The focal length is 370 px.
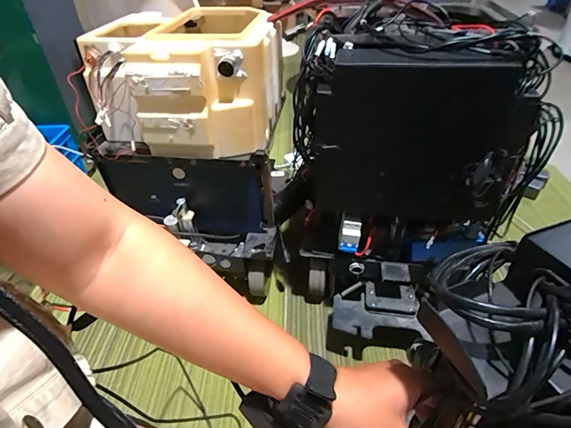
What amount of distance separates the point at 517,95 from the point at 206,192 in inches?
24.17

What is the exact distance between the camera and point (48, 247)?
228 millimetres

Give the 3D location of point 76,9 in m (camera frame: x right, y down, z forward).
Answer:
(-0.629, -0.614, 1.109)

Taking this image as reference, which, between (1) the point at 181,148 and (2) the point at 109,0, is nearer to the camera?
(1) the point at 181,148

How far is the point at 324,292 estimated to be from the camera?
34.90 inches

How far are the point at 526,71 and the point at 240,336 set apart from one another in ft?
1.776

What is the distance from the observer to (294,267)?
1049mm

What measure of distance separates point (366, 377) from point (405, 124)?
45.1cm

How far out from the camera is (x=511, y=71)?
1.702 ft

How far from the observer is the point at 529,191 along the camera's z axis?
3.966ft

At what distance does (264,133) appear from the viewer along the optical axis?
773 mm

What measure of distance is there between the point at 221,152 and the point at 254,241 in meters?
0.234

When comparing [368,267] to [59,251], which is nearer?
[59,251]

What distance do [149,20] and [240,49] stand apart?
37.2cm

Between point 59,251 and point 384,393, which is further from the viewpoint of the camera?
point 384,393

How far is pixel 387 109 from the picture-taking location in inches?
24.01

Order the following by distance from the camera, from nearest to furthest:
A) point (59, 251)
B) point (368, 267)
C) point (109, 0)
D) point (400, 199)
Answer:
point (59, 251)
point (400, 199)
point (368, 267)
point (109, 0)

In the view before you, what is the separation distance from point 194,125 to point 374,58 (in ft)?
1.117

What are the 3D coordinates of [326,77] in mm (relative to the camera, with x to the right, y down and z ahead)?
(67, -224, 605)

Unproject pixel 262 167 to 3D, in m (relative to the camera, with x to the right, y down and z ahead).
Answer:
(-0.046, -0.095, 0.752)

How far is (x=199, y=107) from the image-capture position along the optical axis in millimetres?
675

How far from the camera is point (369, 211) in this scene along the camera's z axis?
713mm

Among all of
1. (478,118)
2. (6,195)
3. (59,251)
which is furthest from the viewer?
(478,118)
